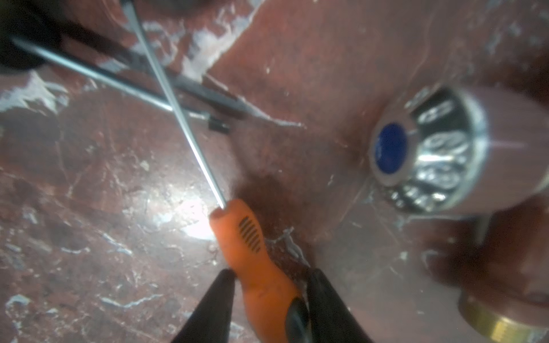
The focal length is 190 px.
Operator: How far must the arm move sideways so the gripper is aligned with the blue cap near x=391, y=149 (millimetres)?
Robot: right by 38 millimetres
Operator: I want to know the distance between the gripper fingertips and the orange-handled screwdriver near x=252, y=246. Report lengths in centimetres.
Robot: 3 centimetres
